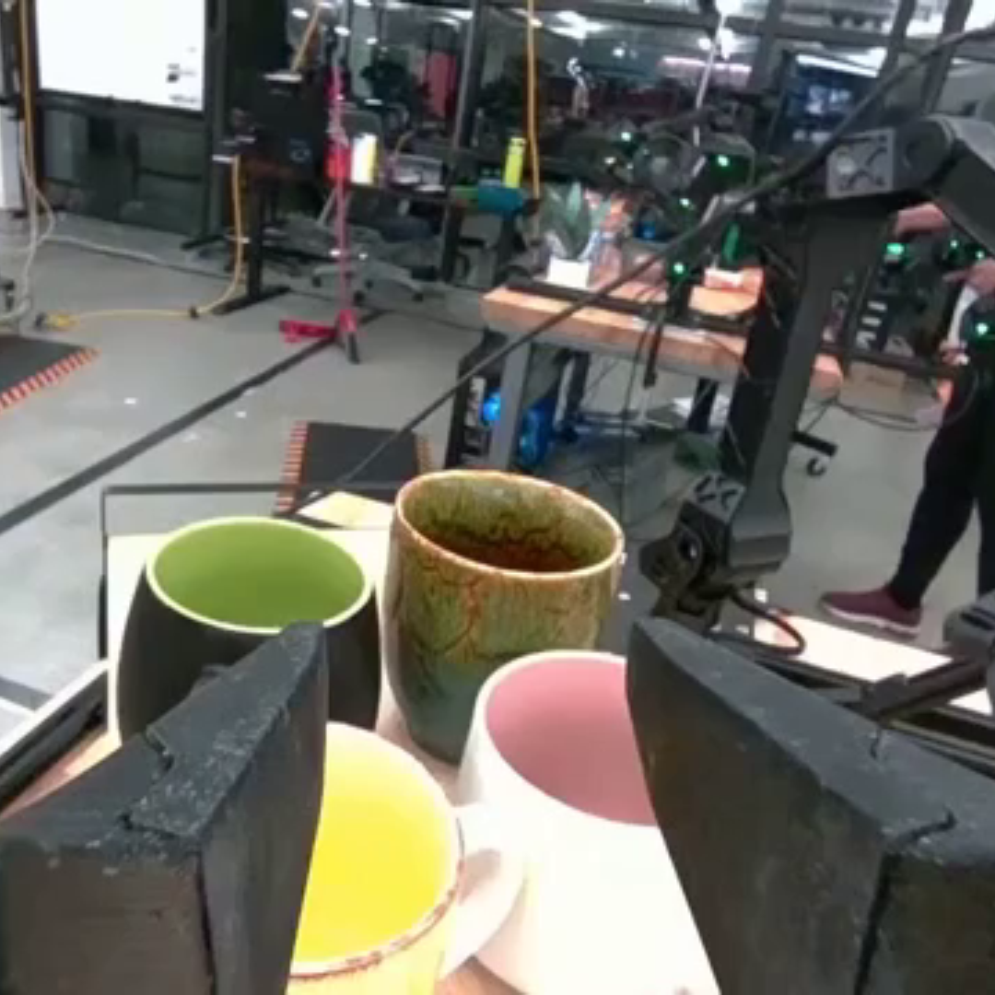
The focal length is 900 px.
Q1. The orange mug @ 363,858: lateral and vertical shift needed to align the TCP?
A1. 20 millimeters left; 123 millimeters down.

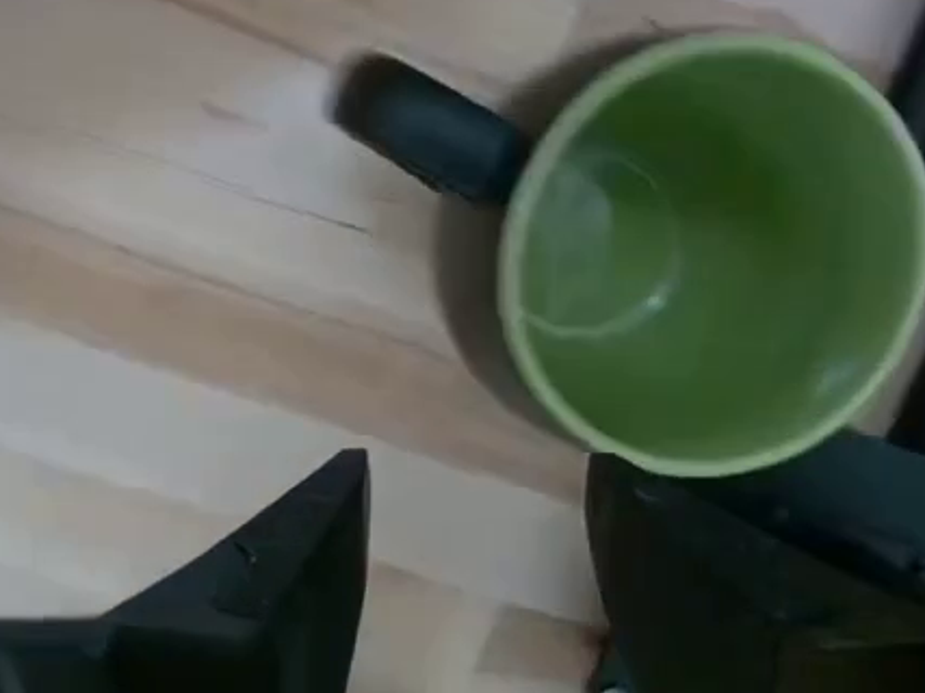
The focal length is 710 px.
Q2. The dark green mug @ 711,250: lateral and vertical shift needed to align the TCP?
A2. 88 millimeters right; 7 millimeters up.

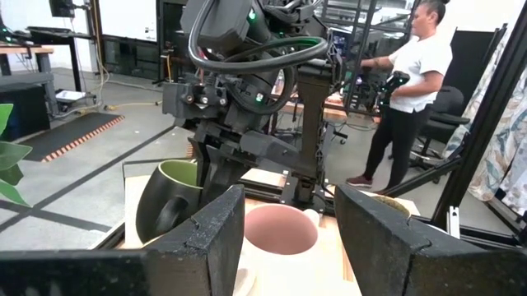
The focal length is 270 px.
Q3. The mug @ 169,201: lateral and vertical shift needed to align the TCP?
A3. 124 millimeters left; 109 millimeters down.

